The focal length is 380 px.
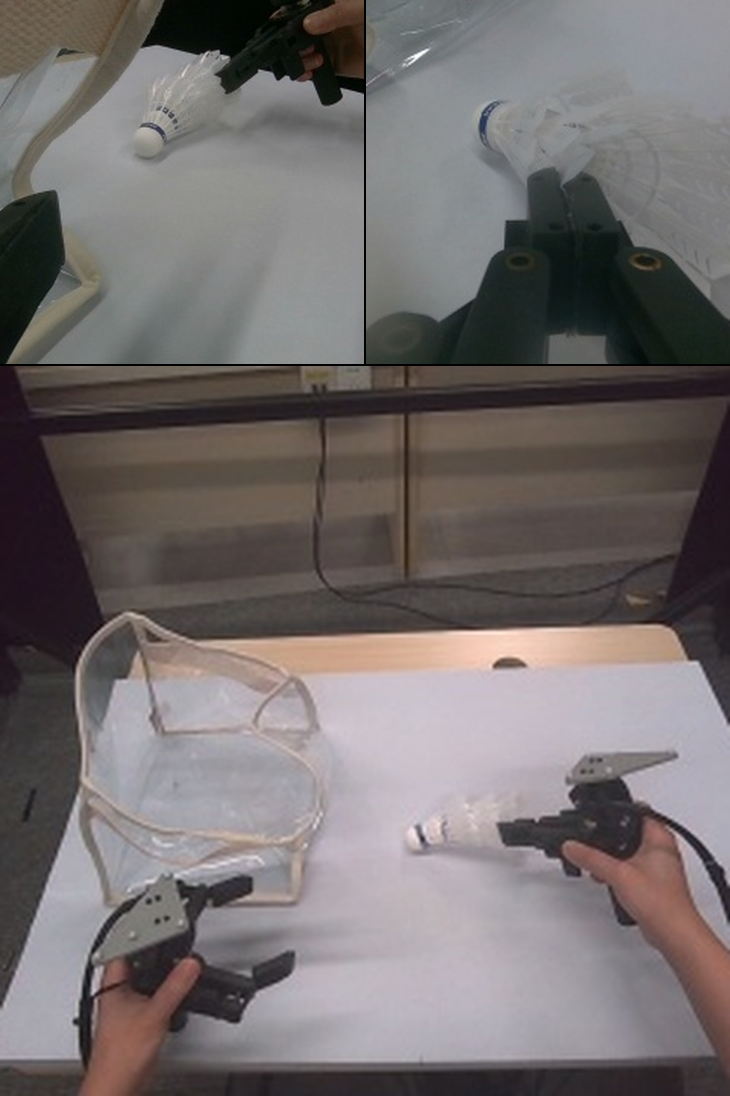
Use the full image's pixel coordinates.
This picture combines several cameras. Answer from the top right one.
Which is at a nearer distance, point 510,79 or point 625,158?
point 625,158

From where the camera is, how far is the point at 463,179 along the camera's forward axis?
0.632ft

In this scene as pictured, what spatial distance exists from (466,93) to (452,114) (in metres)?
0.018

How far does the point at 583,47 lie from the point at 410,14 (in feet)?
0.595

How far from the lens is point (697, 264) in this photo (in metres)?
0.119

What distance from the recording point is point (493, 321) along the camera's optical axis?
5.7cm

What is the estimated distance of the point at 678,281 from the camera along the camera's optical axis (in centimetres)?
6.7

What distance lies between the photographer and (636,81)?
0.668 ft

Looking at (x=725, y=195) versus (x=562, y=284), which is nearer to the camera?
(x=562, y=284)

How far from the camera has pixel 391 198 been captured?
0.648 feet

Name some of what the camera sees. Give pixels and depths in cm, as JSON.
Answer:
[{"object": "shuttlecock", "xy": [609, 153], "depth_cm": 13.6}]

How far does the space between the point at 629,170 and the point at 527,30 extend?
0.549 ft

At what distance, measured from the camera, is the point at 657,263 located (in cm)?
7.3

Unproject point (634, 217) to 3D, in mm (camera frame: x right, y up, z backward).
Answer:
(29, -12, -130)

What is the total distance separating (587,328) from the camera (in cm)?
8.2

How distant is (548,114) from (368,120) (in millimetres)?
150

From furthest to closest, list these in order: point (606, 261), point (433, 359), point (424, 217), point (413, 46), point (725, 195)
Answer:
1. point (413, 46)
2. point (424, 217)
3. point (725, 195)
4. point (606, 261)
5. point (433, 359)

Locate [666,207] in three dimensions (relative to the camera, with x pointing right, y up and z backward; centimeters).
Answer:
(3.9, -0.8, -13.0)
